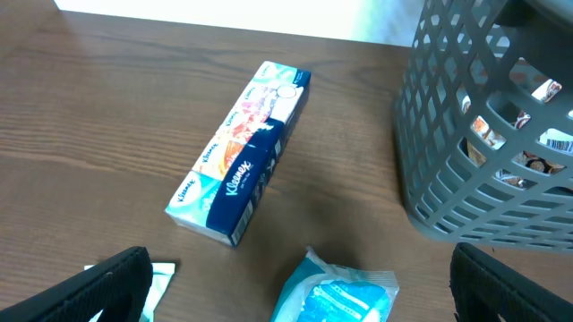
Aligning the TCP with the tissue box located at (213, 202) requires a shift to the left.
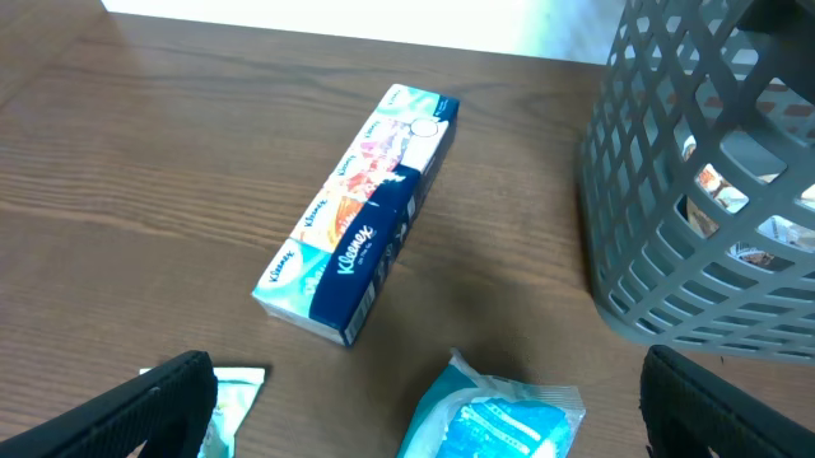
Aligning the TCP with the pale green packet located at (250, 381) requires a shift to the left.
